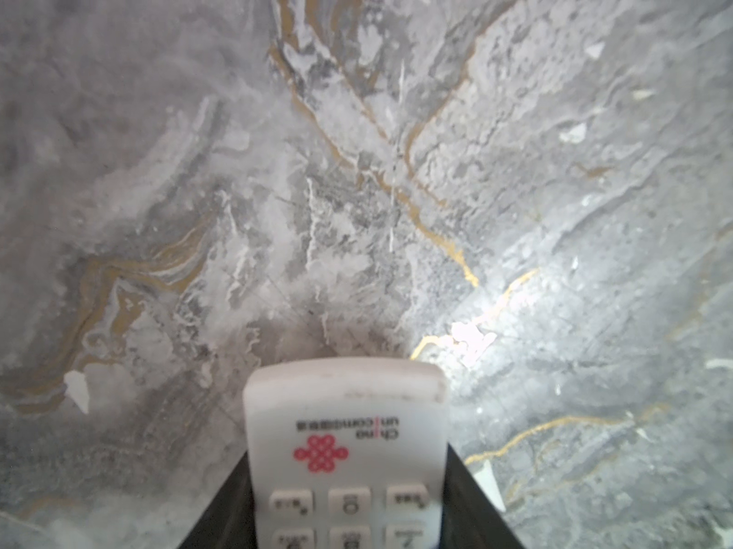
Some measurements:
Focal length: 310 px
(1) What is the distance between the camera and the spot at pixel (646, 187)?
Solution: about 3.7 in
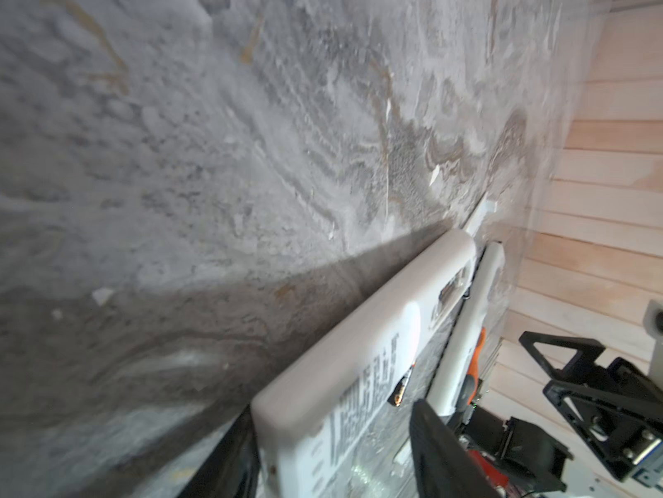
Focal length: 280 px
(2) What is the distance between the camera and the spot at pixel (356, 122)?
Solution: about 4.1 in
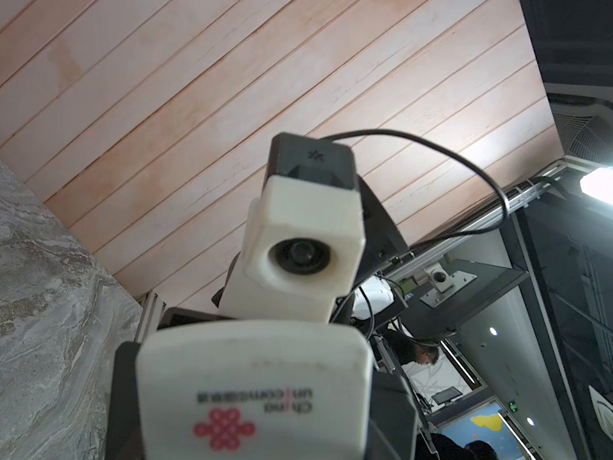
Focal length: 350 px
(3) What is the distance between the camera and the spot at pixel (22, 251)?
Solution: about 18.7 in
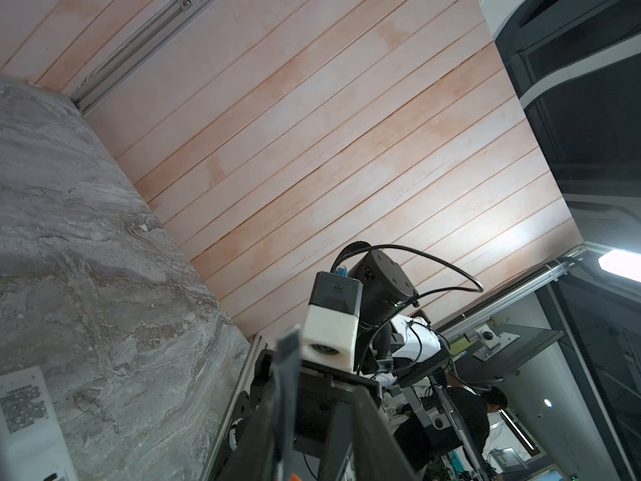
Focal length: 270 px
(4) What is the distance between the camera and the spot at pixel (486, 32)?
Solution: about 27.2 in
